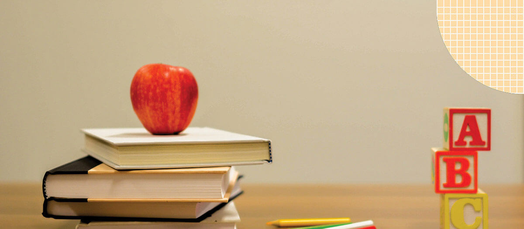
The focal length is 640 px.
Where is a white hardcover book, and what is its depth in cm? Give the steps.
Position in the image: (174, 149)
Edge pixels: (84, 146), (270, 150)
Apparent size = √((270 - 84)² + (150 - 146)²) = 186 px
Real size ≈ 19.9 cm
Distance from the camera = focal length · real size / apparent size = 640 · 19.9 / 186 = 68.5 cm
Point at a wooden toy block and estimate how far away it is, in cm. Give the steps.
Position in the image: (467, 129)
Edge pixels: (443, 126), (490, 131)
Apparent size = √((490 - 443)² + (131 - 126)²) = 47 px
Real size ≈ 4.9 cm
Distance from the camera = focal length · real size / apparent size = 640 · 4.9 / 47 = 66.7 cm
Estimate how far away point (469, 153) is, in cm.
67.8
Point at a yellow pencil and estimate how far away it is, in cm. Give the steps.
Position in the image: (308, 222)
Edge pixels: (265, 223), (350, 220)
Apparent size = √((350 - 265)² + (223 - 220)²) = 85 px
Real size ≈ 9.7 cm
Distance from the camera = focal length · real size / apparent size = 640 · 9.7 / 85 = 73.0 cm
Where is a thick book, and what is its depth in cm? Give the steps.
Position in the image: (134, 208)
Edge pixels: (43, 210), (241, 192)
Apparent size = √((241 - 43)² + (210 - 192)²) = 199 px
Real size ≈ 20.9 cm
Distance from the camera = focal length · real size / apparent size = 640 · 20.9 / 199 = 67.2 cm
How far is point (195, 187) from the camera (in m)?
0.65
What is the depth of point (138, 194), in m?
0.65
